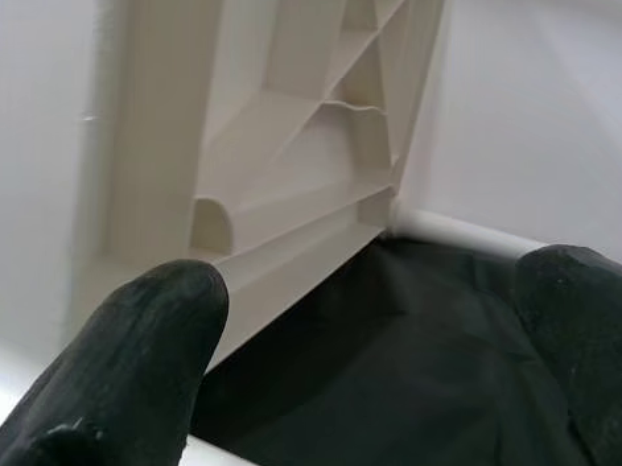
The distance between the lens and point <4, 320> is 14.8 cm.
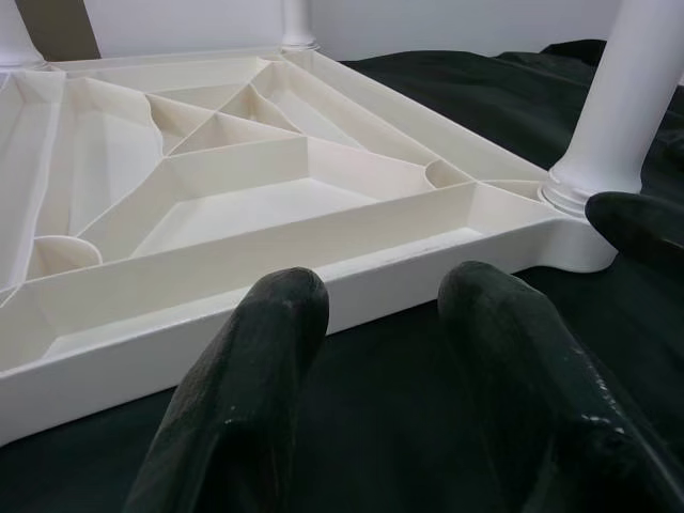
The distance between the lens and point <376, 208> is 24.0 cm.
